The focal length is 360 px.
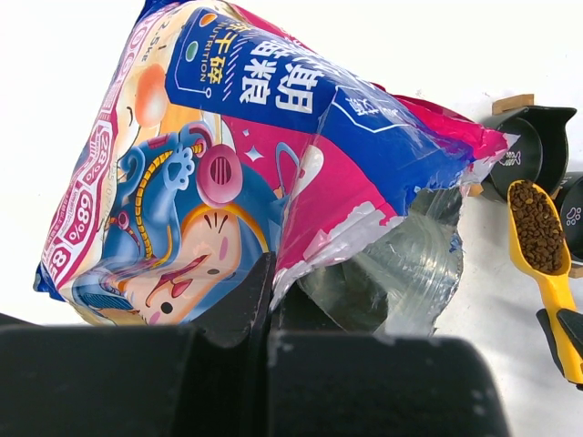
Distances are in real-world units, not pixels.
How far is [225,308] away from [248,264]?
0.244 feet

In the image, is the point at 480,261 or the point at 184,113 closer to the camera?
the point at 184,113

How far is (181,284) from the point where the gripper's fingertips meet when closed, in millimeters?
52

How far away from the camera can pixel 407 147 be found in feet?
0.402

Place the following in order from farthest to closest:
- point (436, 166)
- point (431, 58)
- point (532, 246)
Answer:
point (431, 58)
point (532, 246)
point (436, 166)

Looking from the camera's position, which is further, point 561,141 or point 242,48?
point 561,141

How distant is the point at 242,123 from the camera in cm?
15.8

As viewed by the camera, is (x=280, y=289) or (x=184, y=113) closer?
(x=280, y=289)

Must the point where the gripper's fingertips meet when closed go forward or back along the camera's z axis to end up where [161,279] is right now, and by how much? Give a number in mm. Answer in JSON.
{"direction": "forward", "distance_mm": 25}

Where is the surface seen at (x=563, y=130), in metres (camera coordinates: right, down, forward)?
(0.346, -0.116, 0.446)

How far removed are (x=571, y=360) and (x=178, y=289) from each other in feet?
1.421

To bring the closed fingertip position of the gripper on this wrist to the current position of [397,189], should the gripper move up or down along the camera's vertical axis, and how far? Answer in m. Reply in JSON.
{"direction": "up", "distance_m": 0.028}

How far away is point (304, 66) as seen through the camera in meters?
0.146

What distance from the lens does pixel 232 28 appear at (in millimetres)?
167

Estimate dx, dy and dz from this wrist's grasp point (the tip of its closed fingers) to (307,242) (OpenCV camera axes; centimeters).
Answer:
(1.1, -1.1, -3.7)

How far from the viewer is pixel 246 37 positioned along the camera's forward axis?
0.162 metres

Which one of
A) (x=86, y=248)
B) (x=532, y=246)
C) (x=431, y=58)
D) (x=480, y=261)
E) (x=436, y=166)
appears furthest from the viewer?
(x=480, y=261)

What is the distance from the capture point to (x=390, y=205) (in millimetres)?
113

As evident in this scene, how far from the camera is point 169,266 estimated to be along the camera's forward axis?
0.178 m

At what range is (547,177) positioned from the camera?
1.536 ft

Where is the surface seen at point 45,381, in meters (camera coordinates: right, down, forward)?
(-0.021, 0.014, 0.030)

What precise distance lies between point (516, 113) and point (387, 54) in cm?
16.6

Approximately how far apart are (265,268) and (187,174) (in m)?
0.073

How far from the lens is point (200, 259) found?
6.83 inches

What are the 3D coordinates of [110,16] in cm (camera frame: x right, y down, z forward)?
(-18.3, -21.0, 36.2)

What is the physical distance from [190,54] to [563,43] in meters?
0.571

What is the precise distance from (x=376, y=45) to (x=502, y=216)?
29.5 centimetres
